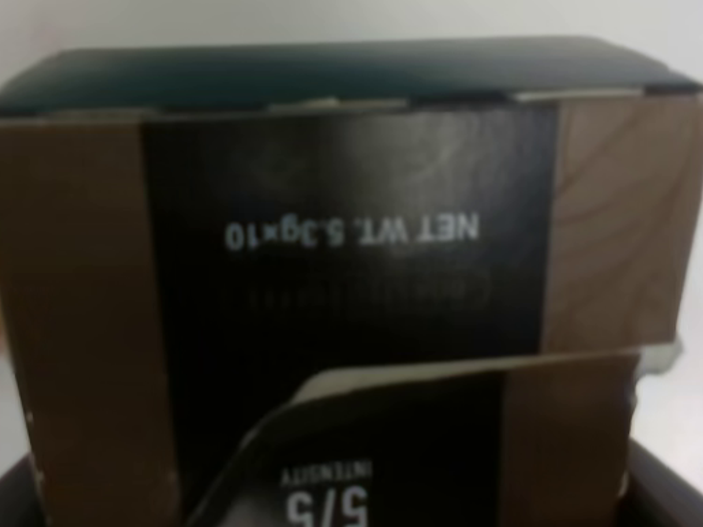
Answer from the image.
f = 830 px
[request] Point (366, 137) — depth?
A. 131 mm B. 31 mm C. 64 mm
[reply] C
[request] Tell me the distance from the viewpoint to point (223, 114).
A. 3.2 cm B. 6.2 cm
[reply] B
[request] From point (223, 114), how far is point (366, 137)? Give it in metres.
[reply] 0.011 m
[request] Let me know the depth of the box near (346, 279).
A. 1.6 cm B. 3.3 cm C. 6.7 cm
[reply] C
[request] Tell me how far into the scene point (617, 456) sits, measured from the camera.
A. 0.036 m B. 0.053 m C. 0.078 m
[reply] C
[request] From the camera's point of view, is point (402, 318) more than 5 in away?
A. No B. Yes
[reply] A
